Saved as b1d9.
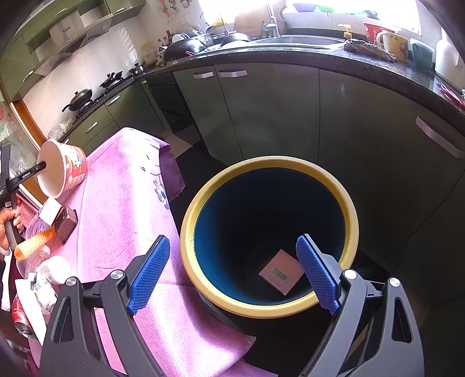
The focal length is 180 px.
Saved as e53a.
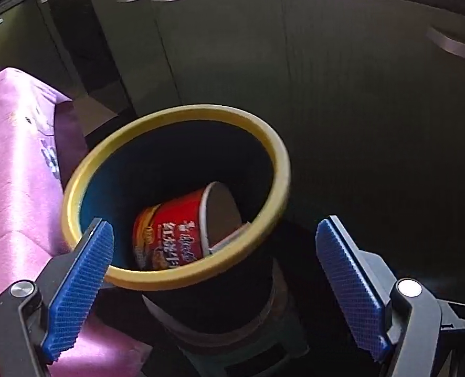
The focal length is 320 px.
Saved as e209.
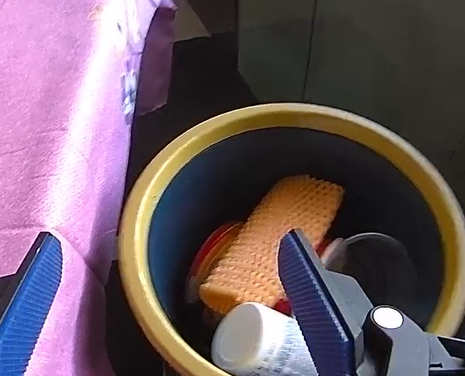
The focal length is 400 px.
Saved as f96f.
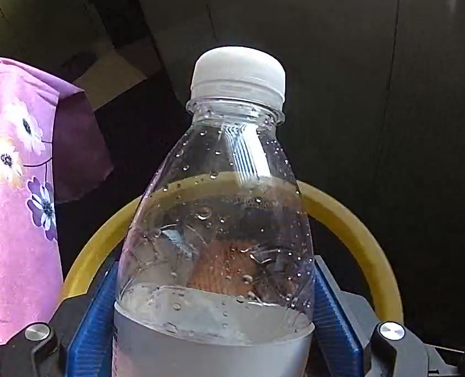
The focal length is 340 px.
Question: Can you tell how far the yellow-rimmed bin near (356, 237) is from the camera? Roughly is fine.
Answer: approximately 9 in

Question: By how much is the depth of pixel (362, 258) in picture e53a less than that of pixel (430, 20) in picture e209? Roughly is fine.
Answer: 16 in

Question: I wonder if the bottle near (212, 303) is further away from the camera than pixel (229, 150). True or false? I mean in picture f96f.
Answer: false

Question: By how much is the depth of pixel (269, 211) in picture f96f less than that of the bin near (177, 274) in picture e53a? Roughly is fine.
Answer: 6 in

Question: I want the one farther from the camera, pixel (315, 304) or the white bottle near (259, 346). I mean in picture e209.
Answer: the white bottle near (259, 346)

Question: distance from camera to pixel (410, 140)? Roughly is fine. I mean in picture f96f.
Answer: approximately 18 in

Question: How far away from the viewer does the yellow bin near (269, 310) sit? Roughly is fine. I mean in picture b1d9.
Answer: approximately 6 in

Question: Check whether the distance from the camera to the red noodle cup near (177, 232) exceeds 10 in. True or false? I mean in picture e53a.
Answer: true

